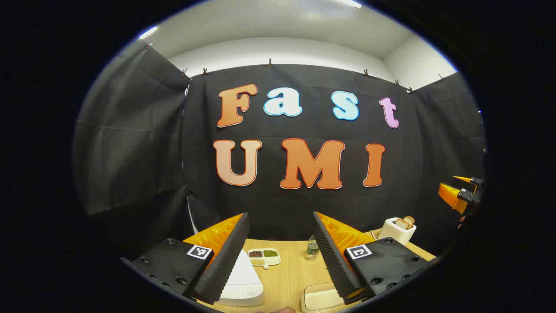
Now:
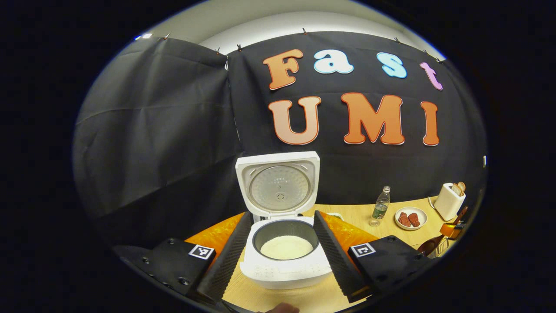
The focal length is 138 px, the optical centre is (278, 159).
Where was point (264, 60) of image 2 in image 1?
[220, 92]
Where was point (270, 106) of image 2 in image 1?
[214, 144]
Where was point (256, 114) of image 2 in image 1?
[202, 148]
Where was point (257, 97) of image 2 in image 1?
[206, 130]
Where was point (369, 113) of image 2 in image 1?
[307, 159]
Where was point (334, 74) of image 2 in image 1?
[281, 116]
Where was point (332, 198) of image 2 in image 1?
[269, 235]
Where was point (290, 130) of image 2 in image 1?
[230, 171]
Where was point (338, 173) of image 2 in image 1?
[273, 214]
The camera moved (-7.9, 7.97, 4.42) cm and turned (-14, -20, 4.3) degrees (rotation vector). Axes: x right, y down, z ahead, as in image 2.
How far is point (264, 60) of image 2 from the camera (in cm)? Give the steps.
In image 1: (220, 92)
Lens distortion: too large to triangulate
Depth by eye ≈ 75.6 cm
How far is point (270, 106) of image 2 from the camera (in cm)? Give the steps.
In image 1: (214, 144)
Lens distortion: too large to triangulate
Depth by eye ≈ 85.2 cm
